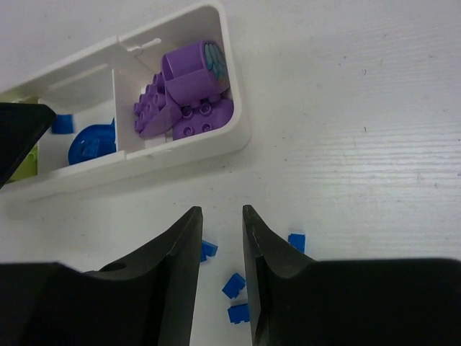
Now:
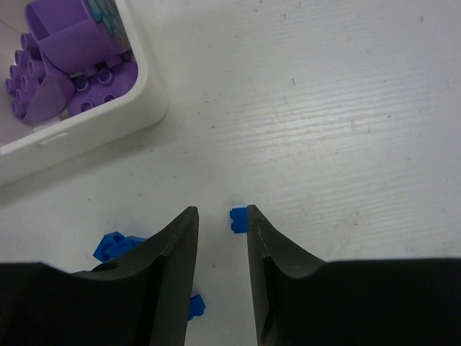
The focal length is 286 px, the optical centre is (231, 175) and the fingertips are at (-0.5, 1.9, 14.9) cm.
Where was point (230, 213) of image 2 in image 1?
[289, 238]
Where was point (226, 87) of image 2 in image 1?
[302, 127]
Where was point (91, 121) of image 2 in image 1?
[192, 144]
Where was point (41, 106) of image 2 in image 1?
[155, 125]
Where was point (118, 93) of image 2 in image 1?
[214, 123]
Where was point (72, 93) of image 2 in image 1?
[179, 118]
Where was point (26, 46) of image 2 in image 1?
[156, 83]
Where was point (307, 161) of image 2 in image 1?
[368, 203]
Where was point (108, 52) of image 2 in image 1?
[212, 91]
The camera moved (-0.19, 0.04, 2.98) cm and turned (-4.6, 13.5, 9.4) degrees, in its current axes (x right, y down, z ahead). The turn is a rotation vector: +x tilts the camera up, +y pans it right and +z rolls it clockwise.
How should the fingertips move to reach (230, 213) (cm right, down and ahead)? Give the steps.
Match in image 1: (289, 238)
Lens distortion: small
With the camera's turn undone = (289, 238) rotated by (4.6, -13.5, -9.4) degrees = (228, 209)
Disparity in y = 209 - 213 = -4 px, too small to triangulate
Depth by eye ≈ 18.1 cm
Right of the camera = (x - centre x) * depth / focal length = (230 - 231) * 18.1 / 286 = -0.1 cm
Down from the camera = (y - centre y) * depth / focal length = (213 - 175) * 18.1 / 286 = 2.4 cm
From the fingertips = (right, down, depth) - fingertips = (-0.1, 2.4, 18.1) - (-0.5, 1.9, 14.9) = (0.4, 0.5, 3.2) cm
Is that point where the fingertips would close? no
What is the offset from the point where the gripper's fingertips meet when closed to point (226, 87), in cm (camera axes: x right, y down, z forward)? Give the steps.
Match in image 1: (302, 127)
Lens distortion: small
With the camera's turn undone = (302, 127) rotated by (4.6, -13.5, -9.4) degrees = (224, 99)
Disparity in y = 99 - 87 = 12 px
Pixels from centre = 99 - 175 = -76 px
Depth = (focal length * move down - pixels from centre * move ahead) / disparity = (286 * 0.04 - (-76) * 2.98) / 12 = (11.44 - (-226.48)) / 12 = 237.92 / 12 = 19.8 cm
Right of the camera = (x - centre x) * depth / focal length = (226 - 231) * 19.8 / 286 = -0.3 cm
Down from the camera = (y - centre y) * depth / focal length = (87 - 175) * 19.8 / 286 = -6.1 cm
From the fingertips = (right, down, depth) - fingertips = (-0.3, -6.1, 19.8) - (-0.5, 1.9, 14.9) = (0.2, -8.0, 4.9) cm
Is that point where the fingertips would close? no
